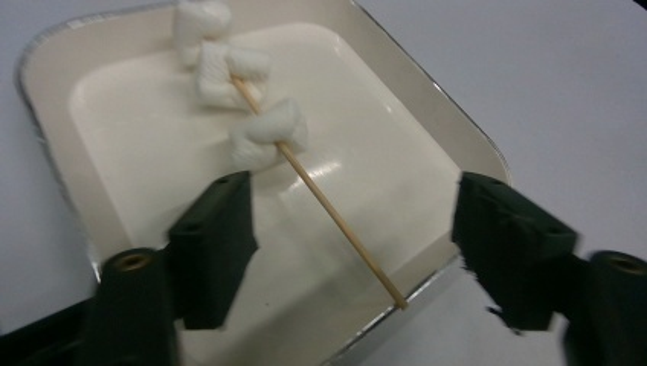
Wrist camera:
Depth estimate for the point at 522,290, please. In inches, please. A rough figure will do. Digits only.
3
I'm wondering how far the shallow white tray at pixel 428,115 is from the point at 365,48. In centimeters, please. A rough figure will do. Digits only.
5
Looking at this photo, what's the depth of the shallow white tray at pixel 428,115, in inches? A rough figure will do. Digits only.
6
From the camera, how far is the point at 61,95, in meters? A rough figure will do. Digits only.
0.12
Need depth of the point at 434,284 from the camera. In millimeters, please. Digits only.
127
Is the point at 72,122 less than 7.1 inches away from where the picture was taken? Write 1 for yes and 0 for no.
1
